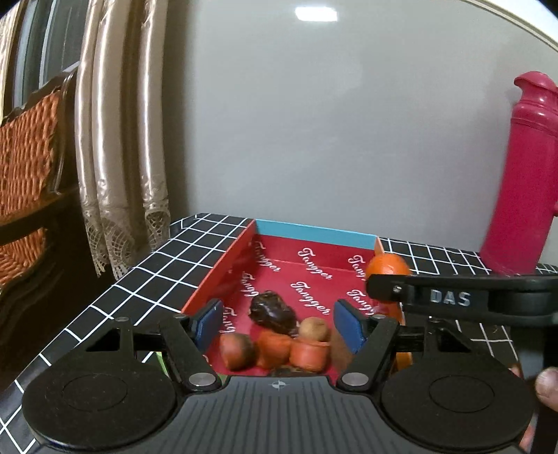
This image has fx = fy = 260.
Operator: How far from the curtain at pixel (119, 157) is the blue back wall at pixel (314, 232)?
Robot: 41.2 cm
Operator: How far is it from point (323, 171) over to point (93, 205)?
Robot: 48.0 cm
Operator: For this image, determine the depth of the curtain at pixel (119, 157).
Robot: 43.5 cm
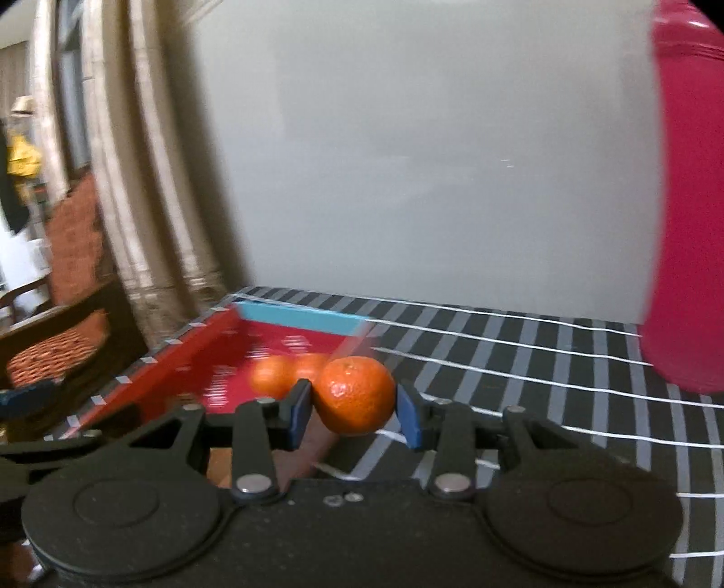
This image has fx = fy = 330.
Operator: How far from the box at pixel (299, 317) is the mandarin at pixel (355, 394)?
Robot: 21.0 cm
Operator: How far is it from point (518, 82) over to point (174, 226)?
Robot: 58.7 cm
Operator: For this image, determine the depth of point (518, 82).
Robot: 25.5 cm
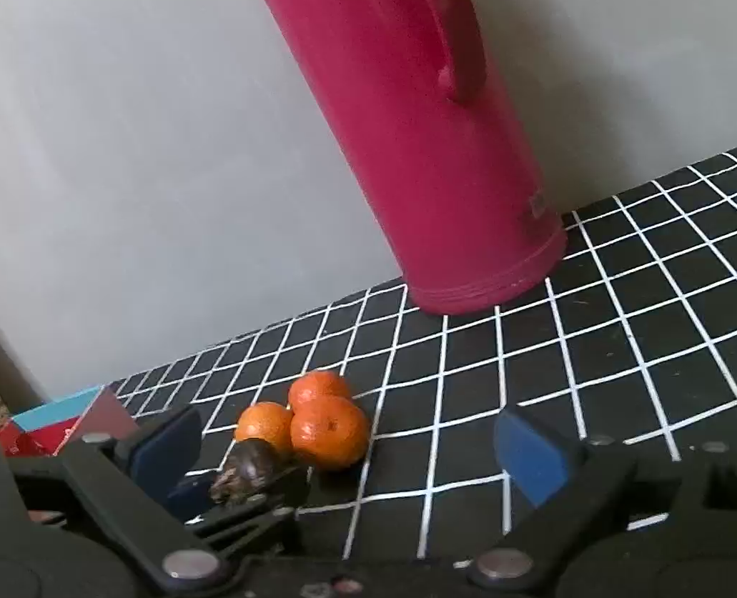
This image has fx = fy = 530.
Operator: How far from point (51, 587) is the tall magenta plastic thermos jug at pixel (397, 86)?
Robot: 31.3 cm
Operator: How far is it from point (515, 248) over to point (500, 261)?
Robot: 1.3 cm
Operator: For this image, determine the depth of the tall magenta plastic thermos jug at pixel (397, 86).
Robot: 30.7 cm
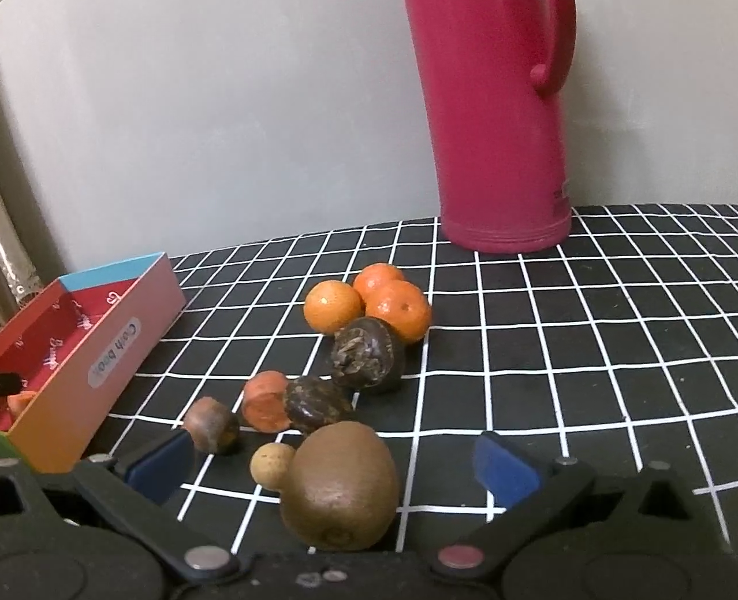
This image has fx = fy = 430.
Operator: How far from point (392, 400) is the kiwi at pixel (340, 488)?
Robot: 9.8 cm
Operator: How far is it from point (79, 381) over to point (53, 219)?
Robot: 52.1 cm
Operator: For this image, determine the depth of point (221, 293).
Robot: 40.4 cm
